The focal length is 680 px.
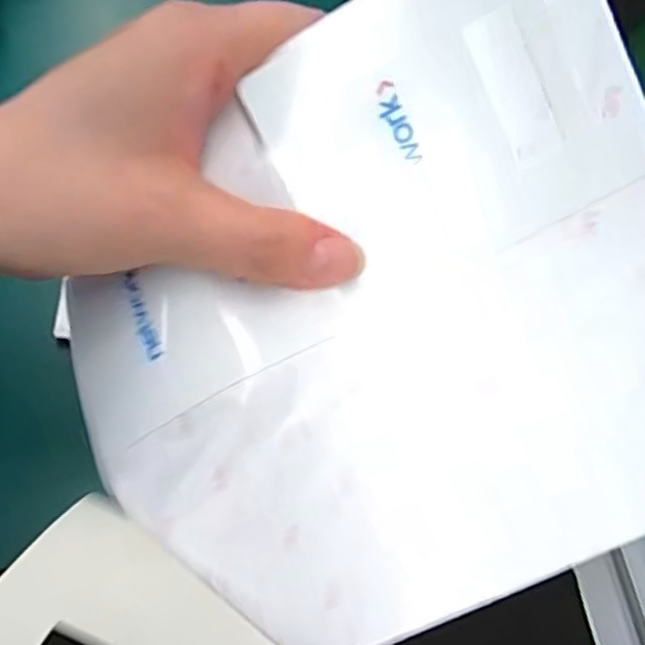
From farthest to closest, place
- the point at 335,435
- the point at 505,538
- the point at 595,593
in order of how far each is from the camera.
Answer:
the point at 595,593 → the point at 335,435 → the point at 505,538

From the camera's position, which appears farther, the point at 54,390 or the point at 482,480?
the point at 54,390

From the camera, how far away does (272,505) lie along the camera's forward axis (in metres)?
0.182

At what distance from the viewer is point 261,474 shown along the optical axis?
0.187 metres

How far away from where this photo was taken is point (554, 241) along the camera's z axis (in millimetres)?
204

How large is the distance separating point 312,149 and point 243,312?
49 mm

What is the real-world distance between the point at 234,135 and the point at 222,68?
0.017m

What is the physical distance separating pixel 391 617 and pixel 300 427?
2.23 inches

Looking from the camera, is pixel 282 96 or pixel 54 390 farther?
pixel 54 390

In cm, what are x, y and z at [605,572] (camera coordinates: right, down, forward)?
(12.5, 11.4, 31.2)

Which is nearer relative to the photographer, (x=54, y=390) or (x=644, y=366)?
(x=644, y=366)

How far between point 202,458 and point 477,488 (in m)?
0.075

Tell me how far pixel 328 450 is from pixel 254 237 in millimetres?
62

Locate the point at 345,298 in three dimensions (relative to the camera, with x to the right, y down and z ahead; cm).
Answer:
(0.5, -0.5, 20.2)

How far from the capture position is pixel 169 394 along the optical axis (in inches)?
7.81

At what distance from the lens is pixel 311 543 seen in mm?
176

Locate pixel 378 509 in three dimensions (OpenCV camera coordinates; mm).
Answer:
(14, 50, 178)

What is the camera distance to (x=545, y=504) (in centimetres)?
17.2

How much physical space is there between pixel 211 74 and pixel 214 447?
0.327 ft

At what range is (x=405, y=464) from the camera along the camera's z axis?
0.184m

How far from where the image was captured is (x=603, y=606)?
1.015 feet

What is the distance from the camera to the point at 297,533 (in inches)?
7.00

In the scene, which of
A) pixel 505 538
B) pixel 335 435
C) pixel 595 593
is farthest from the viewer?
pixel 595 593
